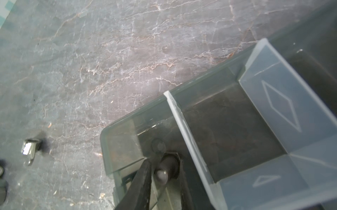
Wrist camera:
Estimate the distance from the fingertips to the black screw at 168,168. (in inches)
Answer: 0.3
